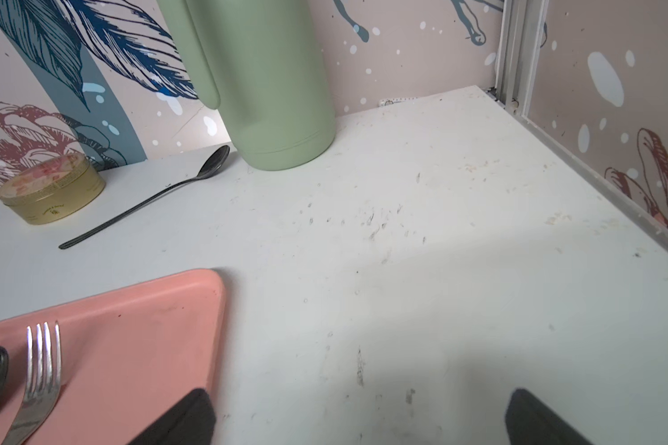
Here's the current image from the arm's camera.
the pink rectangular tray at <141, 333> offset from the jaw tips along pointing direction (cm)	11
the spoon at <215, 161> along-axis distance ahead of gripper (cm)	33
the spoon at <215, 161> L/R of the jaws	left
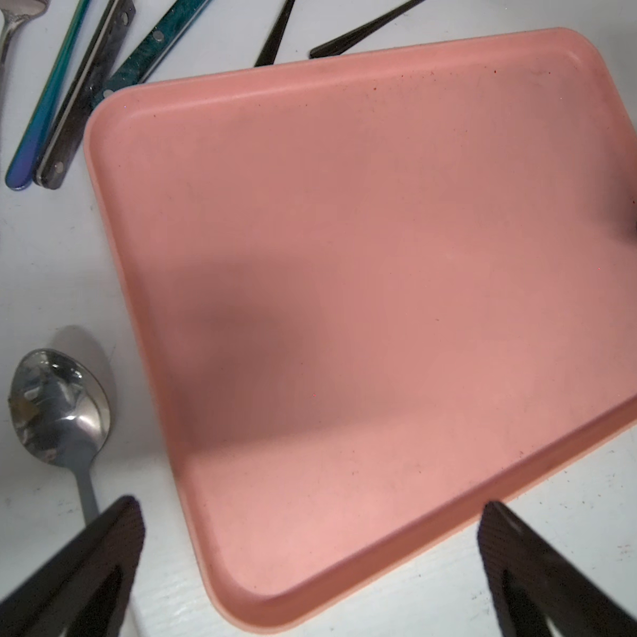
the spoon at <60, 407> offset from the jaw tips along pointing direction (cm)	6
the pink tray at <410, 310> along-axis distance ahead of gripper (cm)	13
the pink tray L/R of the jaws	right
